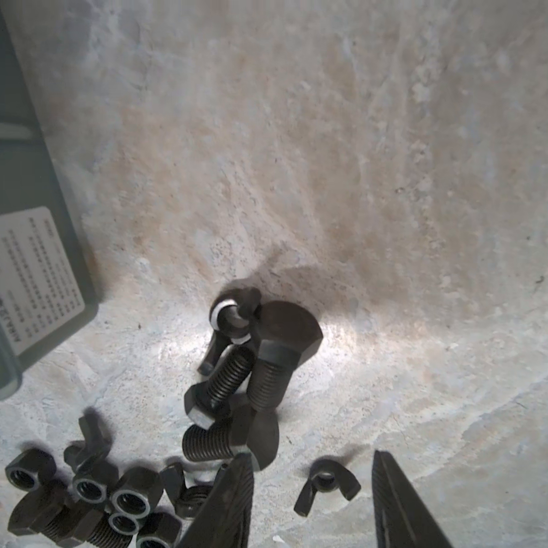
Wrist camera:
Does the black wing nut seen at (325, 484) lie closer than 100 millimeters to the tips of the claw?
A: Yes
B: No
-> A
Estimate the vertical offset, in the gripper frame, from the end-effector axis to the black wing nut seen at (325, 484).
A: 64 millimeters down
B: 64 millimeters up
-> A
